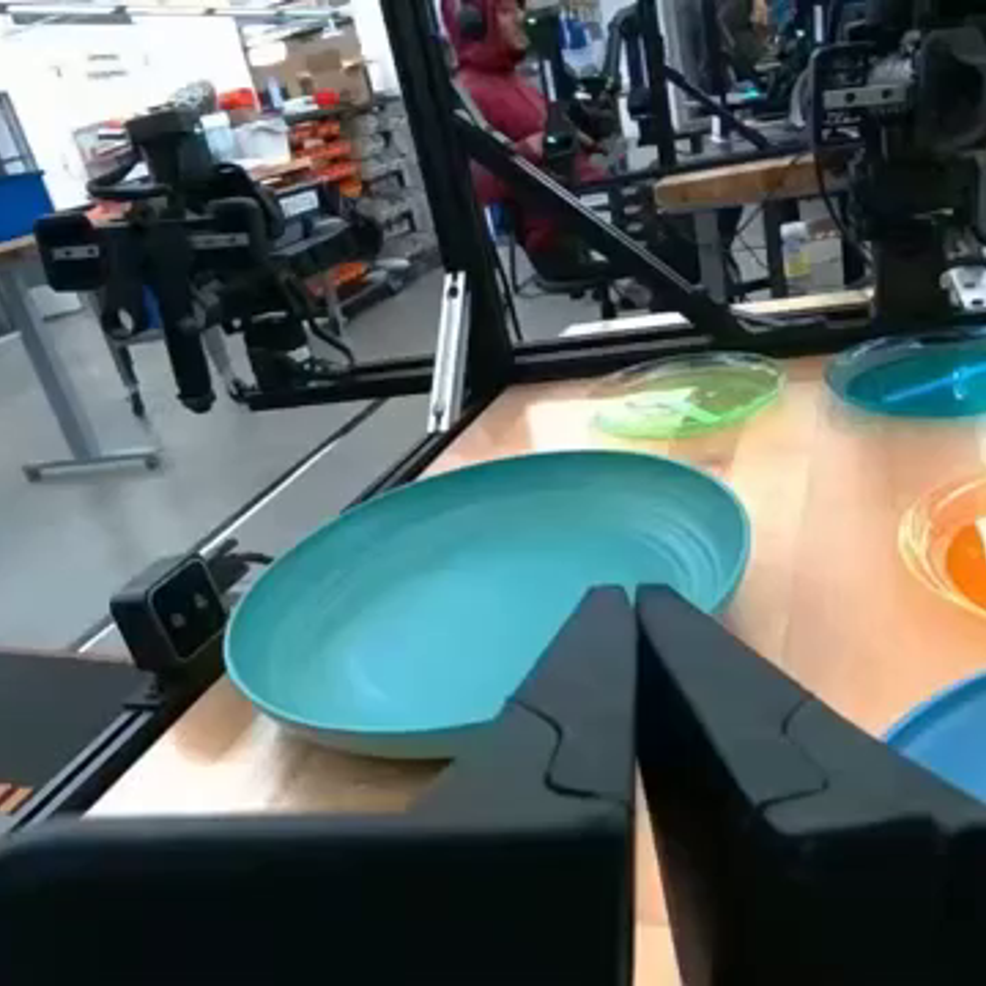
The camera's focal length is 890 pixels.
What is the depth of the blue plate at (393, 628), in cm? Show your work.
Actual size: about 25.0 cm
Edge pixels: (261, 709), (696, 471)
Apparent size = sqrt((696 - 261)^2 + (709 - 471)^2) = 496 px
Distance = focal length * actual size / apparent size = 890 * 25.0 / 496 = 44.9 cm
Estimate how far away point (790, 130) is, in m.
2.083
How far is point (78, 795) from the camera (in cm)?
37.8
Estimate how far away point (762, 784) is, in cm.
6.1
